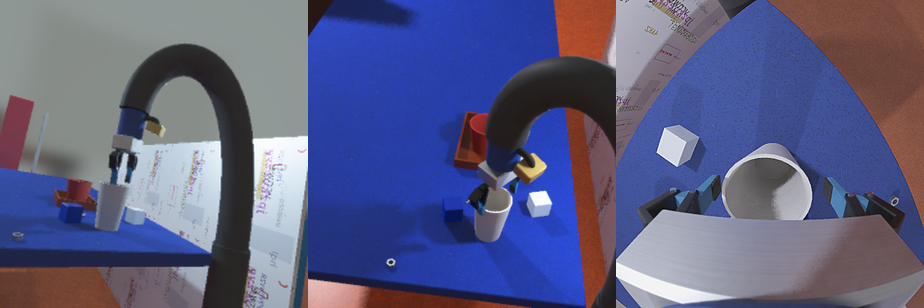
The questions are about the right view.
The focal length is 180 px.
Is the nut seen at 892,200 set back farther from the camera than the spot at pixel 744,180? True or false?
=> True.
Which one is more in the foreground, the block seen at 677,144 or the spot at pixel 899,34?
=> The block seen at 677,144.
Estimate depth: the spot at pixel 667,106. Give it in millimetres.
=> 248 mm.
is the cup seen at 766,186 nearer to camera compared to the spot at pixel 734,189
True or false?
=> False.
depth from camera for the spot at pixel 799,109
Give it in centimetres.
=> 23.7 cm.
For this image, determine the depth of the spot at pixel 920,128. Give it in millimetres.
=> 865 mm.
